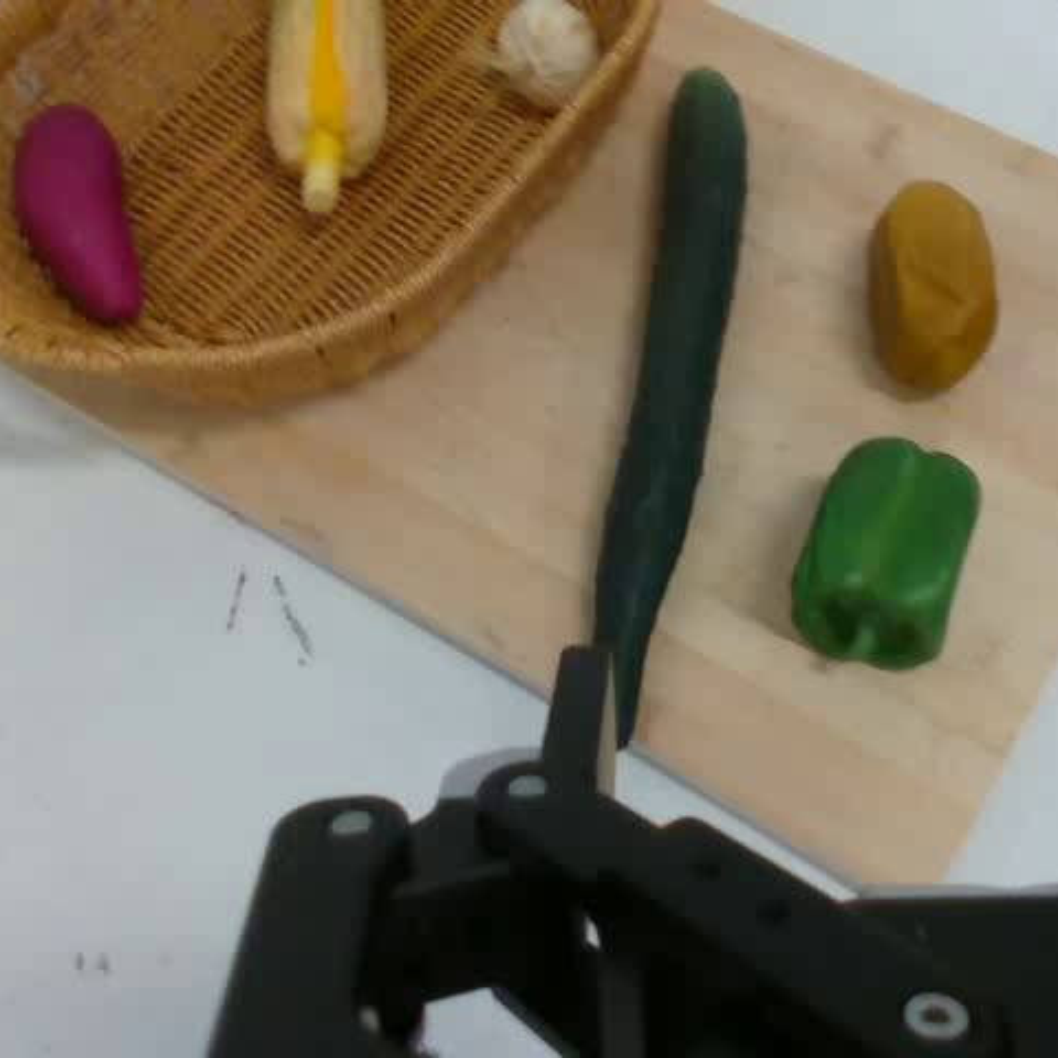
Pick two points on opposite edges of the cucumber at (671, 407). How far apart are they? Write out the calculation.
Actual size ≈ 3.3 cm
Opposite edges: (635, 402), (711, 414)
Size in the image = √((711 − 635)² + (414 − 402)²) = 77 px
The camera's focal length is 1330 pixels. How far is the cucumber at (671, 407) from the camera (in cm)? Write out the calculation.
Depth = focal length × actual size / size in the image = 1330 × 3.3 / 77 = 57.0 cm
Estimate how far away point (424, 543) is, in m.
0.58
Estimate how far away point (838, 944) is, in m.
0.10
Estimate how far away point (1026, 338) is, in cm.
61.7
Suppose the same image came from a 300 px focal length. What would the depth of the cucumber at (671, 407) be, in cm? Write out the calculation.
Depth = focal length × actual size / size in the image = 300 × 3.3 / 77 = 12.9 cm
